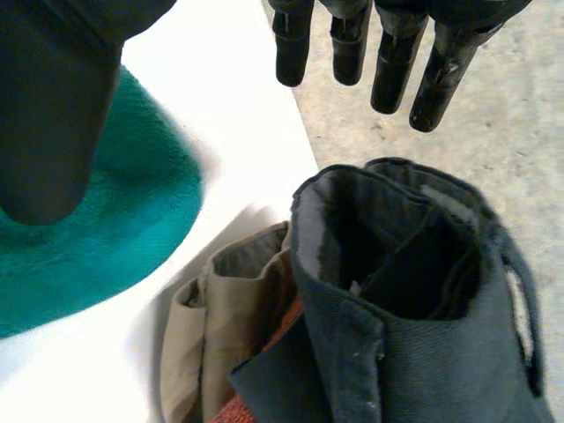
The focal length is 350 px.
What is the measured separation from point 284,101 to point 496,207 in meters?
0.34

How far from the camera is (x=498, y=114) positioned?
0.46 meters

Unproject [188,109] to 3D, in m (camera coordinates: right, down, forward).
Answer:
(-0.069, -0.075, 0.263)

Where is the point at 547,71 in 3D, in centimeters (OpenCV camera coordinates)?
(33.6, -17.1, 43.0)

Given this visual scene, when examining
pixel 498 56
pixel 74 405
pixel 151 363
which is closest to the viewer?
pixel 74 405

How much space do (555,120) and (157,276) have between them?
51.6 cm

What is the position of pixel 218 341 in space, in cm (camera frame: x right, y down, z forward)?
(-2.9, 6.3, 16.5)

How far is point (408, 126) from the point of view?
0.50m

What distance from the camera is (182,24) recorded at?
28.5 centimetres

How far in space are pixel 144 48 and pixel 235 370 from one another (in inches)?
8.34

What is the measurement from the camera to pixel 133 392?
0.537ft

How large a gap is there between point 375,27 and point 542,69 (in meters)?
0.21

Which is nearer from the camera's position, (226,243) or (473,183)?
(226,243)

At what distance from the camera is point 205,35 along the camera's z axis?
319 mm

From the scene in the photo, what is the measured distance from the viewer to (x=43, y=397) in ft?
0.43

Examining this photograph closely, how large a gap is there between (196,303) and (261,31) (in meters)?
0.42

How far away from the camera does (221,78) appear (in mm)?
325

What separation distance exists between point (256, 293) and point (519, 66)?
47.0cm

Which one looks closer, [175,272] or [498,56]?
[175,272]

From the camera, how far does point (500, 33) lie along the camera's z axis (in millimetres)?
432

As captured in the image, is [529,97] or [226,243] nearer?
[226,243]

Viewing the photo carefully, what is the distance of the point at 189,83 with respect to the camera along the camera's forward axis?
0.27 metres

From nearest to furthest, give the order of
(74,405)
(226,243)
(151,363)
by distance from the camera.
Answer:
(74,405), (151,363), (226,243)
